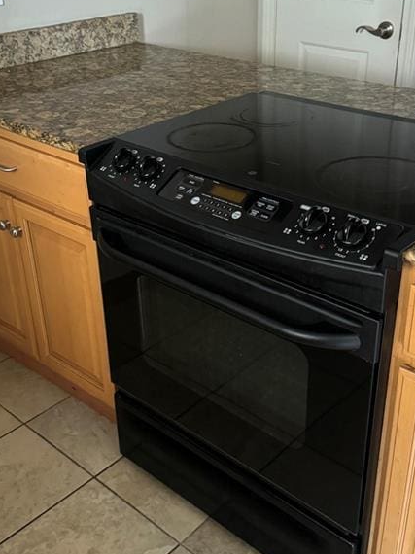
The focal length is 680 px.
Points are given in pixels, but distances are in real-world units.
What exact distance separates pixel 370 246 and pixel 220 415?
60cm

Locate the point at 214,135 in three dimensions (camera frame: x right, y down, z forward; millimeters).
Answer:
(16, -323, 1545)

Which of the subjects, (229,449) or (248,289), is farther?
(229,449)

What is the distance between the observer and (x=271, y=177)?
1292 millimetres

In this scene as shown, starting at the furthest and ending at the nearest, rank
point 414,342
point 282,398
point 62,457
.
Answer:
point 62,457
point 282,398
point 414,342

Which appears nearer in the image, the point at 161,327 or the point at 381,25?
the point at 161,327

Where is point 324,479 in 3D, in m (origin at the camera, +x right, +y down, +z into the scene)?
(0.23, 0.40, 1.33)

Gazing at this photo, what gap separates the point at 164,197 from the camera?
1.34 meters

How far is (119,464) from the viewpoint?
1870 mm

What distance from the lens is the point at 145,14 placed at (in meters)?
2.47

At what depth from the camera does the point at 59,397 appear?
2.12 metres

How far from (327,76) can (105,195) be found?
96 centimetres

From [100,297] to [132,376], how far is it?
0.22 metres

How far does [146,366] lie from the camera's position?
163cm

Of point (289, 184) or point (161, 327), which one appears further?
point (161, 327)

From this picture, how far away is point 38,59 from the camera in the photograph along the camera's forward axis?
87.4 inches

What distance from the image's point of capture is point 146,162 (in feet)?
4.60

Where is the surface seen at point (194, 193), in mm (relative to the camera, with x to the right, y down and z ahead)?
(-24, -161, 1315)

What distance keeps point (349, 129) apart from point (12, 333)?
3.93 feet

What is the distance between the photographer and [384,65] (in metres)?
2.62

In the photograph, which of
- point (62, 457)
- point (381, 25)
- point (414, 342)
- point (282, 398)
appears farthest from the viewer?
point (381, 25)

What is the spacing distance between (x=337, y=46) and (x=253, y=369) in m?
1.83

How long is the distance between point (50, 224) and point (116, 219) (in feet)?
1.06
